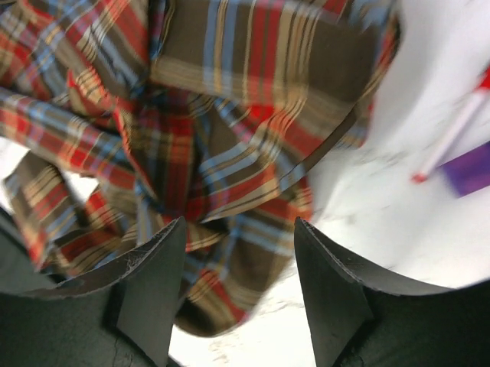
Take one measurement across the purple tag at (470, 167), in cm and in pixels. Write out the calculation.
True span ≈ 2.6 cm
Endpoints: (464, 154), (481, 188)
Apparent span = sqrt((481 - 464)^2 + (188 - 154)^2) = 38 px
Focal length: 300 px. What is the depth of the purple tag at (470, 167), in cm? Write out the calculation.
Depth = focal length * true span / apparent span = 300 * 2.6 / 38 = 20.5 cm
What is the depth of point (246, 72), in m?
0.20
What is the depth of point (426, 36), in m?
0.21
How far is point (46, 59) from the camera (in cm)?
36.4
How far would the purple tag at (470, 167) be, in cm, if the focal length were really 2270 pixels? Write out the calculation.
Depth = focal length * true span / apparent span = 2270 * 2.6 / 38 = 155.3 cm
